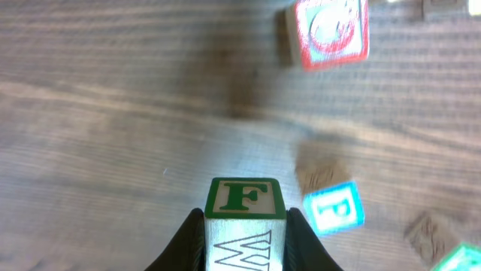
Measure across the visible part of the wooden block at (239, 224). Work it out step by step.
Real size ≈ 2.8 cm
Endpoints: (205, 224), (285, 224)
Size in the image = 285 - 205 = 80 px
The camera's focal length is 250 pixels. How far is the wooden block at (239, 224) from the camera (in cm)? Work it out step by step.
Distance = focal length × real size / size in the image = 250 × 2.8 / 80 = 8.8 cm
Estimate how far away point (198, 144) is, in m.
0.16
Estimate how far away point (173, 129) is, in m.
0.16
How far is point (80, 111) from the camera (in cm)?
15.7
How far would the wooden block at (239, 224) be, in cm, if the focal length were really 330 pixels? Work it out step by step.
Distance = focal length × real size / size in the image = 330 × 2.8 / 80 = 11.5 cm
